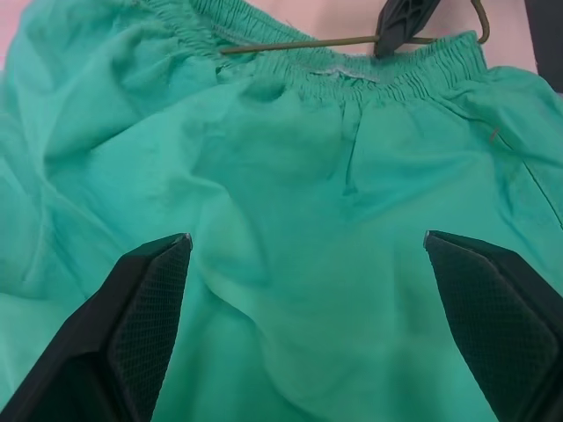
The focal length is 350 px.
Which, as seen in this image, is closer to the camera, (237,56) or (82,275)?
(82,275)

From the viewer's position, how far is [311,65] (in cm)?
21.4

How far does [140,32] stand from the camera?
182mm

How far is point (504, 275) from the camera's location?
6.9 cm

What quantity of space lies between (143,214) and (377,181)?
111 mm

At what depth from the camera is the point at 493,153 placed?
17.3 centimetres

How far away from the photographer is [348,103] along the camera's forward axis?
0.194 meters

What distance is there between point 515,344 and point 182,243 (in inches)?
3.17

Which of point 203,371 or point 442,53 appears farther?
point 442,53

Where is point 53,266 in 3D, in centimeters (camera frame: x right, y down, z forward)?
(-9.5, 2.2, 14.3)

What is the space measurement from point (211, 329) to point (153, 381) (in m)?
0.056

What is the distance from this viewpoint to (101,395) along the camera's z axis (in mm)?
60

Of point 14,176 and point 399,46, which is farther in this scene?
point 399,46

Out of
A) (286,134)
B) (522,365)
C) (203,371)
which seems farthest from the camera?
(286,134)

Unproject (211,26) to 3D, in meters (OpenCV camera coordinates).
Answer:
(-0.044, -0.116, 0.212)

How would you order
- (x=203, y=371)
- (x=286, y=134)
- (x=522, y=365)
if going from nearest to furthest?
(x=522, y=365) < (x=203, y=371) < (x=286, y=134)

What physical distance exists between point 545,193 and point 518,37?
0.138 metres

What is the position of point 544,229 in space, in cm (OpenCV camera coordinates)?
(12.0, 0.8, 15.7)

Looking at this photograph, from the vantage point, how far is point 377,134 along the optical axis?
17.8cm

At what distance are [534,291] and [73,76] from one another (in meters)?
0.200

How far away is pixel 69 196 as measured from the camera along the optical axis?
0.501 feet

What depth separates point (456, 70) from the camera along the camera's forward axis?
0.660 feet

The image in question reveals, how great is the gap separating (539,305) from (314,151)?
0.422ft
